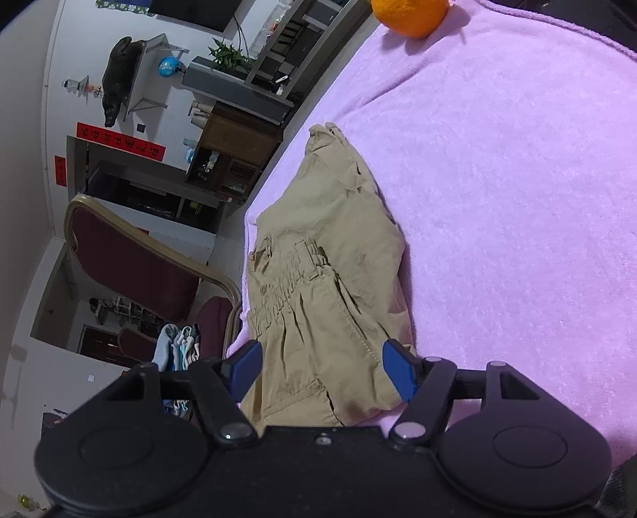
Query: Depth difference? the spot at pixel (266,82) vs. the spot at pixel (561,286). Measure in m.
Result: 1.82
Query: Determine whether the spot at pixel (273,144) or the spot at pixel (512,342) is closer to the camera.
Result: spot at pixel (512,342)
Query: For this image, determine the depth of the spot at pixel (208,37). Measure in m.
Result: 1.62
Query: Which one is closer to the lens, the spot at pixel (296,44) or the spot at pixel (318,172), in this image?
Result: spot at pixel (318,172)
Query: Distance from the spot at pixel (296,44) to the spot at pixel (512,342) in m?
Result: 2.36
Query: Let me check the distance from the spot at pixel (266,82) to the spot at pixel (208,37). Measure in m.
Result: 0.67
Query: What is the true 3D distance from the spot at pixel (273,144) to the spot at pixel (561,286) in m?
Result: 2.42
